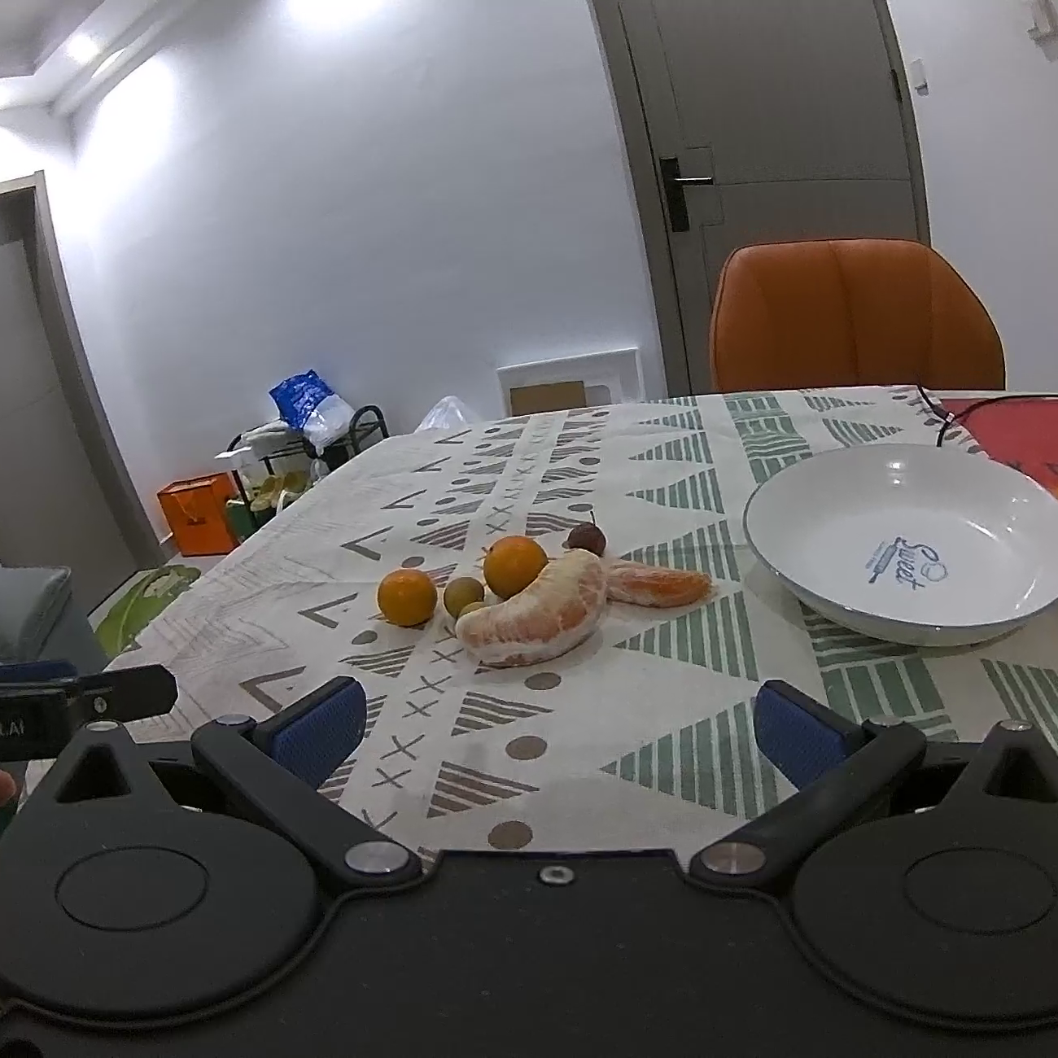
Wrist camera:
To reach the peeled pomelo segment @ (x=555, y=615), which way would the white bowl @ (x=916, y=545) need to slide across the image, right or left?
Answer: left
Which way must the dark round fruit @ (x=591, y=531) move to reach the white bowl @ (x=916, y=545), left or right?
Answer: right
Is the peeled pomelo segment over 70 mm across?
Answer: no
